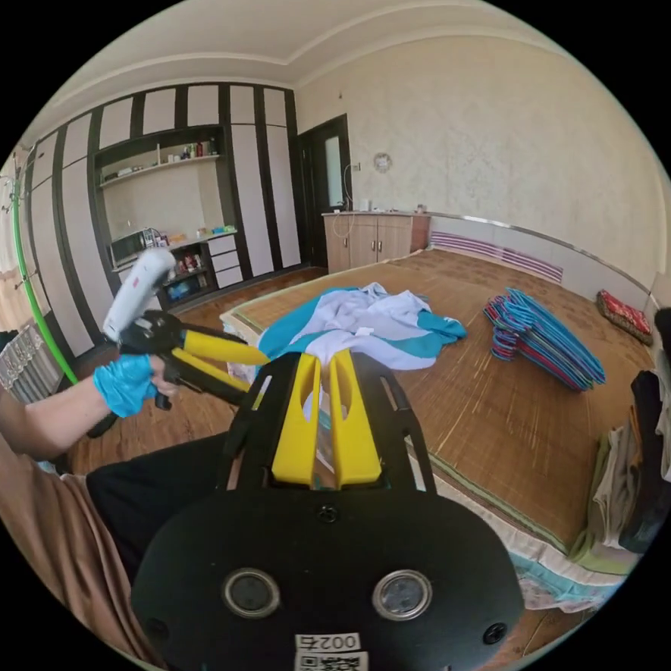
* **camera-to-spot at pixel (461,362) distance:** 0.5 m
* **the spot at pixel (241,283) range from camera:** 2.9 m
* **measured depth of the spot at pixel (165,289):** 2.2 m
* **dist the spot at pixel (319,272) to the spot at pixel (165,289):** 2.3 m
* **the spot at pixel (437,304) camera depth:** 0.8 m
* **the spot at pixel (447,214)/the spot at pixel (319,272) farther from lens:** The spot at pixel (319,272)
